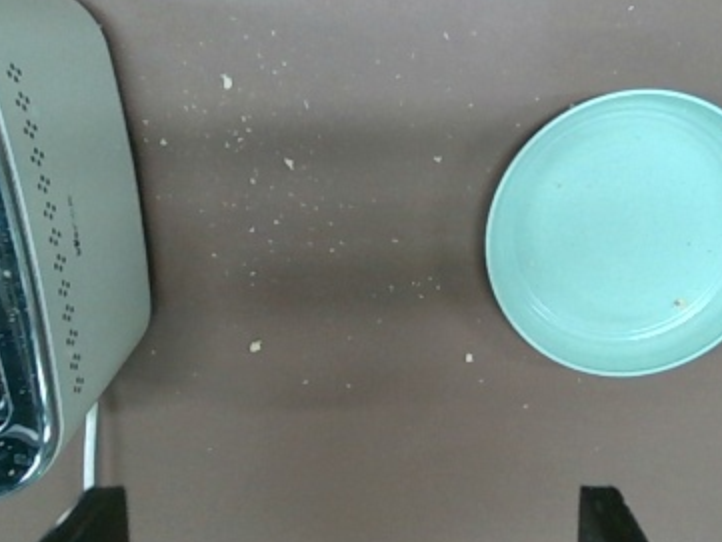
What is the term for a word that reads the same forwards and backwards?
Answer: A palindrome
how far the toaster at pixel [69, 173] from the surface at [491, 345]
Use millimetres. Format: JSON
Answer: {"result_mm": 305}
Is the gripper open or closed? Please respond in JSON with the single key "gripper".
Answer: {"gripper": "open"}
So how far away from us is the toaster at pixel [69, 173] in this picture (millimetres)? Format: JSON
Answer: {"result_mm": 401}
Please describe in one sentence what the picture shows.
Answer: The picture shows a plain brownish-grey surface scattered with pale crumbs, with part of a toaster on the left, a turquoise plate on the right, and two dark gripper fingers at the bottom edge.
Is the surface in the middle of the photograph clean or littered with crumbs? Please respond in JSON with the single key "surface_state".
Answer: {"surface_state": "littered with crumbs"}
